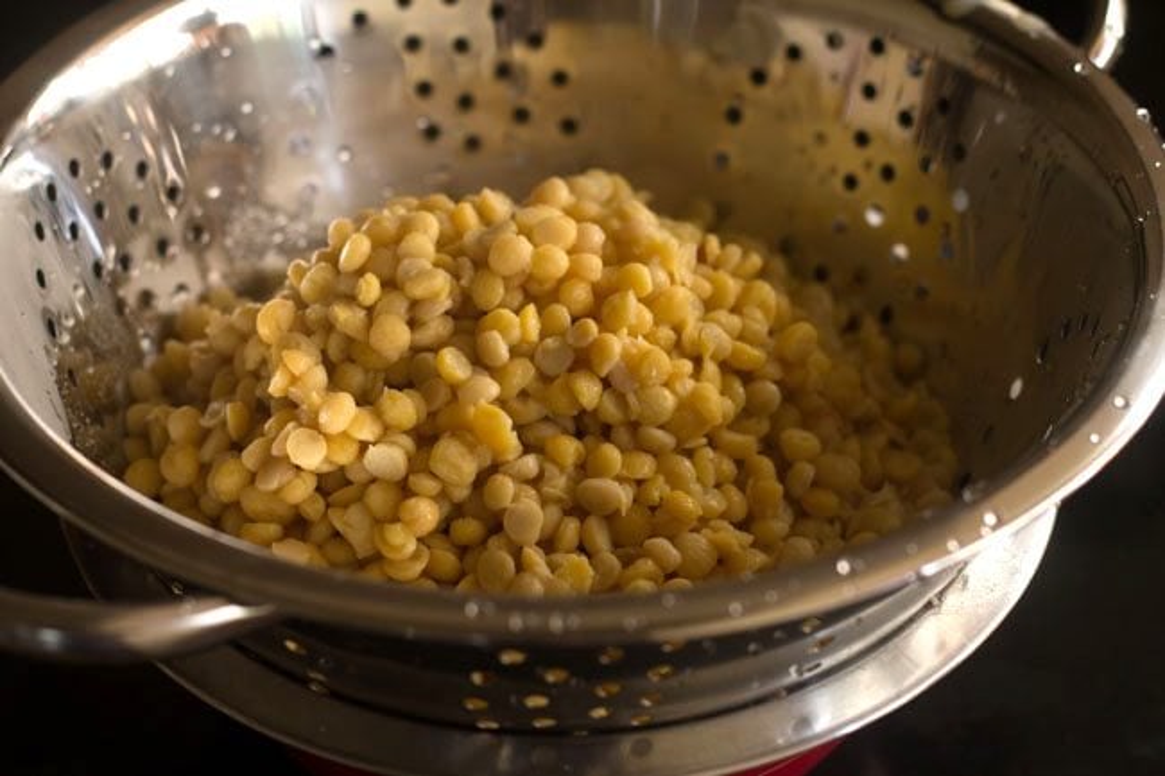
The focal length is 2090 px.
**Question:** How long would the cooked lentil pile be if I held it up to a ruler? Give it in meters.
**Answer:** 0.155

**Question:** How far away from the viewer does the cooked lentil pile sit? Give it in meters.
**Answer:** 0.398

